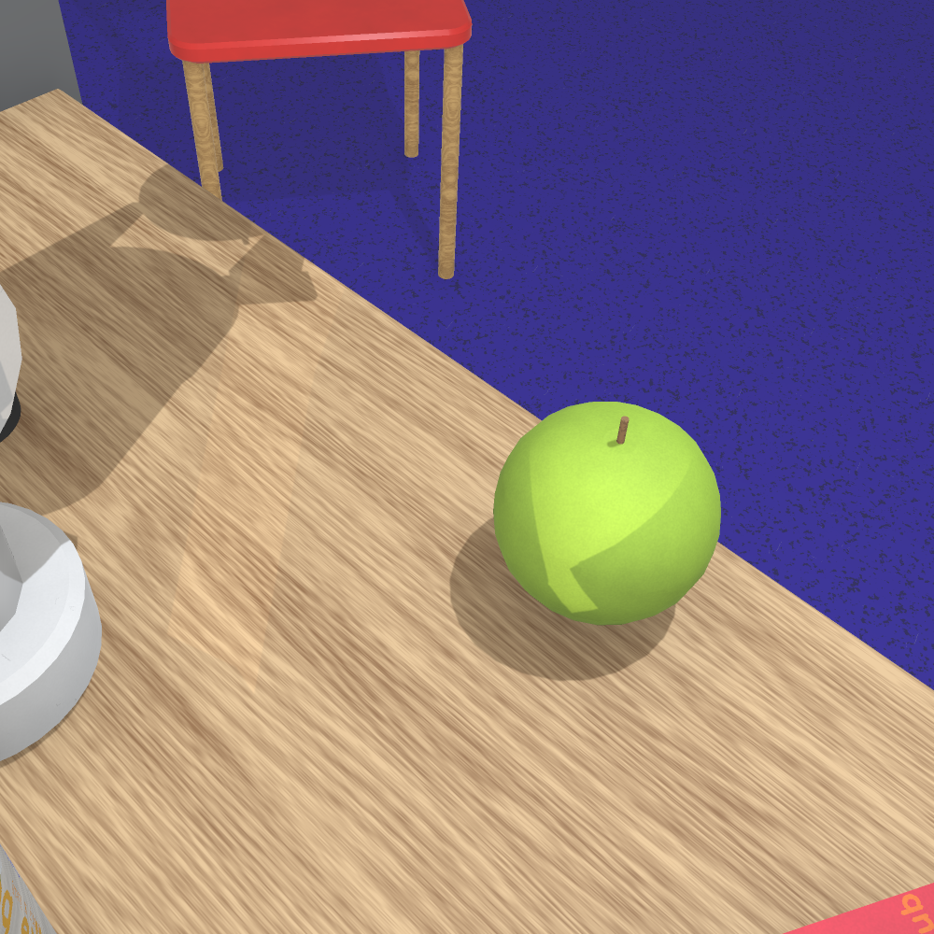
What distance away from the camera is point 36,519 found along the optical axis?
1.232 ft

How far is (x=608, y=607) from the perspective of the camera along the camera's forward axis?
0.363 metres

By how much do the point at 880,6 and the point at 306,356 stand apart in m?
2.727

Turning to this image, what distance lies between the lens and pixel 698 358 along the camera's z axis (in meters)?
1.887

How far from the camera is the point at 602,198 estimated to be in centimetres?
217.8

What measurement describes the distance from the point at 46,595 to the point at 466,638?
13.7 centimetres

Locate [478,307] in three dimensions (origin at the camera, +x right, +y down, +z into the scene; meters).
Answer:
(0.020, -0.272, 1.950)

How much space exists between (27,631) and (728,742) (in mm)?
223

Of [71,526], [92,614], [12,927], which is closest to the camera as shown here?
[12,927]

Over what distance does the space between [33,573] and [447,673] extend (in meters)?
0.137

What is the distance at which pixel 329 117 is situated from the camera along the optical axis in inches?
91.69

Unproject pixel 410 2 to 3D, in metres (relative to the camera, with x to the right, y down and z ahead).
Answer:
(-0.084, -0.694, 1.704)

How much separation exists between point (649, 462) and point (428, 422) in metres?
0.128

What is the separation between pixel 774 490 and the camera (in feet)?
5.573

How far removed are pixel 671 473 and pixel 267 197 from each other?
1901mm

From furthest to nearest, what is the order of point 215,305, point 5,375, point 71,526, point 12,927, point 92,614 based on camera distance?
point 215,305 > point 71,526 > point 92,614 > point 5,375 > point 12,927

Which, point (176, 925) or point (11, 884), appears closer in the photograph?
point (11, 884)

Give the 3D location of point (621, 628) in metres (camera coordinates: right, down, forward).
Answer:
(0.054, 0.056, 0.398)

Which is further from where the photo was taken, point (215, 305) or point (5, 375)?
point (215, 305)

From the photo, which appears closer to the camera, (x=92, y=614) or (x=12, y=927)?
(x=12, y=927)

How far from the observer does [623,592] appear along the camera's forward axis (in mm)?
358

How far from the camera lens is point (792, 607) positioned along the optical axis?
0.407 meters

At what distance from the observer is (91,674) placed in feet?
1.221
